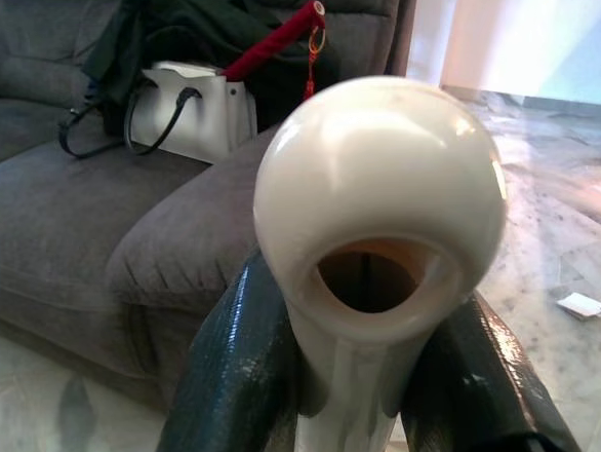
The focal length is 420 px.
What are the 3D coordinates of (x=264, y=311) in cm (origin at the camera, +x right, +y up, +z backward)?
(-0.5, -1.3, -6.4)

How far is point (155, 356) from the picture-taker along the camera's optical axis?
0.690m

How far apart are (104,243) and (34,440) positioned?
0.477m

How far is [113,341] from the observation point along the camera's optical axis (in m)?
0.655

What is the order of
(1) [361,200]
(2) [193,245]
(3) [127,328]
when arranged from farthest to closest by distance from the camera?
(3) [127,328] > (2) [193,245] > (1) [361,200]

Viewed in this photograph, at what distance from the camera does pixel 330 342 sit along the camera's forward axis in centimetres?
5.9

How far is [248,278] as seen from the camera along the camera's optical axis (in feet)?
0.231

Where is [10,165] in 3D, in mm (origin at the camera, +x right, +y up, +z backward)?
(-593, 123, -869)

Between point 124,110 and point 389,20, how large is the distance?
23.79 inches

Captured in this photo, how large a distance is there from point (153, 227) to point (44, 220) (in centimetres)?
31.5

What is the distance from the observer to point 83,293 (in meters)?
0.635

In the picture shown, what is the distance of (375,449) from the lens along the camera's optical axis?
0.085 meters

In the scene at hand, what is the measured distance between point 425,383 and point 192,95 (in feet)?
2.782

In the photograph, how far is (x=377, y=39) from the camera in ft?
2.920

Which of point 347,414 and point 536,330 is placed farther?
point 536,330

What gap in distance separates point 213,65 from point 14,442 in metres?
0.834

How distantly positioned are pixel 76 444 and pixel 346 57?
0.957 metres

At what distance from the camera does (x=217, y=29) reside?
813 millimetres

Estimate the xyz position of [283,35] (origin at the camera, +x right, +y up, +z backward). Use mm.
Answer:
(-29, 329, -716)

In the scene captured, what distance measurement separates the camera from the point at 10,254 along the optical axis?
705mm

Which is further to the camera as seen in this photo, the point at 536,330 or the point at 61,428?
the point at 536,330

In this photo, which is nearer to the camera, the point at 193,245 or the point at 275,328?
the point at 275,328

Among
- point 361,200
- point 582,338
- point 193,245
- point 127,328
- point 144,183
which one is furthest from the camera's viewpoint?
point 582,338
